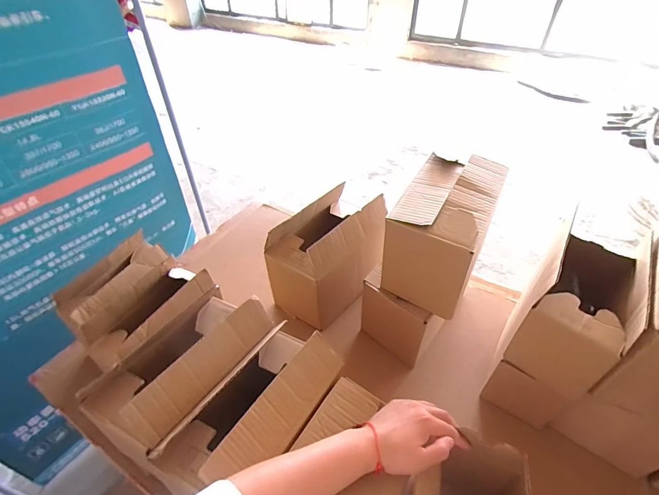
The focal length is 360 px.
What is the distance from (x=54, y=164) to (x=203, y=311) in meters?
0.571

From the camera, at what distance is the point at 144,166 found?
3.379ft

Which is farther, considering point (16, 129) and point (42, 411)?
point (42, 411)

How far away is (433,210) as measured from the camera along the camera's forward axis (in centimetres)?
51.7

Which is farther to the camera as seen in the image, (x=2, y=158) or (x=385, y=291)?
(x=2, y=158)

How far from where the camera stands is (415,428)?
41.2 centimetres

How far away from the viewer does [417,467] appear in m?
0.396

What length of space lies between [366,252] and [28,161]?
2.490 ft

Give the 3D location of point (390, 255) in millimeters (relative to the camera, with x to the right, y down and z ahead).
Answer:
(96, 12, 563)

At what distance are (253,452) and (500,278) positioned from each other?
6.495 feet

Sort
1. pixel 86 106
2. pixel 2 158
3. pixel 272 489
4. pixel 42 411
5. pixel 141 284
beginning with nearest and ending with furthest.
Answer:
pixel 272 489
pixel 141 284
pixel 2 158
pixel 86 106
pixel 42 411

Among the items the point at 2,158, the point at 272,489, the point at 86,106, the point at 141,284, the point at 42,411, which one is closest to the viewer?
the point at 272,489

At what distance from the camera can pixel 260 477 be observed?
35.2cm

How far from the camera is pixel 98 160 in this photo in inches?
36.50

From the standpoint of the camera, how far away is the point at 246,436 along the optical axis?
414 mm

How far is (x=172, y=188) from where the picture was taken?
1.129m

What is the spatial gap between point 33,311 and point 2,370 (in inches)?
7.04

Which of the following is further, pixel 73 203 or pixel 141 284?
pixel 73 203

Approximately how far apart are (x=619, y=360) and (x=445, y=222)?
0.260 meters

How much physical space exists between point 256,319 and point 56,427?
105.2cm

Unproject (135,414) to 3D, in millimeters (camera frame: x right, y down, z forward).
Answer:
(-229, 197, 423)

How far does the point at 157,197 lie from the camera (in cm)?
109.3

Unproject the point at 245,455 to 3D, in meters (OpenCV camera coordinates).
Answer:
(-0.096, 0.236, 0.406)
